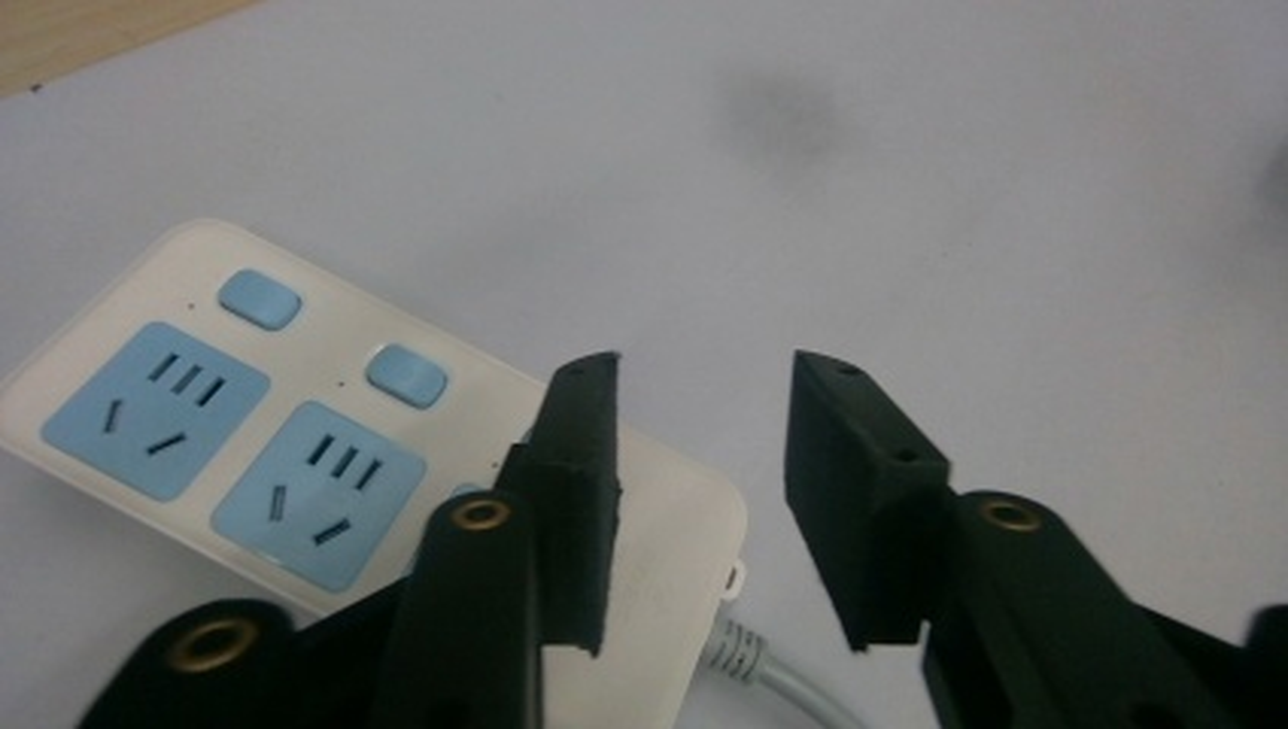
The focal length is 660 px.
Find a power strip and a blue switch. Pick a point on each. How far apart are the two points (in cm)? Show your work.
Power strip: pixel (244, 402), depth ≈ 15.2 cm
Blue switch: pixel (256, 296), depth ≈ 16.3 cm
Offset across the image ≈ 2.6 cm
Depth offset = 16.3 - 15.2 = 1.1 cm
Distance = sqrt(offset across the image^2 + depth offset^2) = sqrt(2.6^2 + 1.1^2) = 2.8 cm
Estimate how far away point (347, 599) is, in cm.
13.9
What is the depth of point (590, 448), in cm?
7.8
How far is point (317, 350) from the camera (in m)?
0.16
